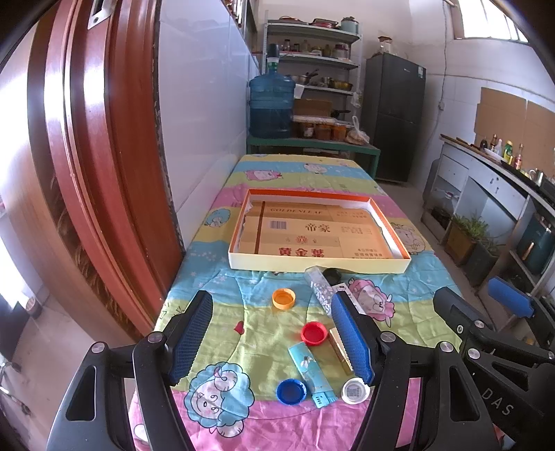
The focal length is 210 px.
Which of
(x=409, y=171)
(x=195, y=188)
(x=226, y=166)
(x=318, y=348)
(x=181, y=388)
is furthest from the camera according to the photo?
(x=409, y=171)

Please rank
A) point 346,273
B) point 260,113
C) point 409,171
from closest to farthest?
1. point 346,273
2. point 260,113
3. point 409,171

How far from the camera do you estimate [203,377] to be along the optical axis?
192 millimetres

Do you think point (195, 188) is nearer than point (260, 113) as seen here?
Yes

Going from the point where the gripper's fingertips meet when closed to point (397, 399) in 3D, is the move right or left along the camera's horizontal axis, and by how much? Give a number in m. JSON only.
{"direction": "right", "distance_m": 0.037}

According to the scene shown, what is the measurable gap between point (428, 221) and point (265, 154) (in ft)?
4.700

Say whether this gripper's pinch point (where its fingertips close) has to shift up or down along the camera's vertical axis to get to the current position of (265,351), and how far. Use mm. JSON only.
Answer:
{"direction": "down", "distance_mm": 97}

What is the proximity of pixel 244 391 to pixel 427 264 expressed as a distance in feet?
1.294

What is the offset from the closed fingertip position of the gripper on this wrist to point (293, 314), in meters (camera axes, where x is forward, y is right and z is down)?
(0.139, 0.026, 0.066)

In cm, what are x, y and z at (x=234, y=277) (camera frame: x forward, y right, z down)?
(31.7, -5.9, 6.0)

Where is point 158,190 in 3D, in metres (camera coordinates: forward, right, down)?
(0.257, -0.158, -0.065)

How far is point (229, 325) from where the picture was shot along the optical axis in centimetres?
25.0

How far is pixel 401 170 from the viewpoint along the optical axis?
2.089 m

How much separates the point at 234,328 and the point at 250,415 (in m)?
0.112

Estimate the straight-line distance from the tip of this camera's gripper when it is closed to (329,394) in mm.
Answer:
145

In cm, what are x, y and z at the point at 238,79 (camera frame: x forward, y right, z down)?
(70.1, -14.8, -65.6)

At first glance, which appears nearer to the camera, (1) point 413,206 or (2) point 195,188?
(2) point 195,188

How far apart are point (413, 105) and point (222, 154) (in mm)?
2254

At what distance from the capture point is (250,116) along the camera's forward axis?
43.60 inches

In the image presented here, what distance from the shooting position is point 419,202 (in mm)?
1832

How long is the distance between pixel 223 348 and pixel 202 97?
0.456 metres

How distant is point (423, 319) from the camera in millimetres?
251

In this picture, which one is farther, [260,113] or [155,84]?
[260,113]

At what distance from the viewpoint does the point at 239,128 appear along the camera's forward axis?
2.820ft

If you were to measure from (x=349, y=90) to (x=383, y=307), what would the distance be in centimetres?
231.6

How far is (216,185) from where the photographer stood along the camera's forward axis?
537 mm

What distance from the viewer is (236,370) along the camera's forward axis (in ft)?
0.664
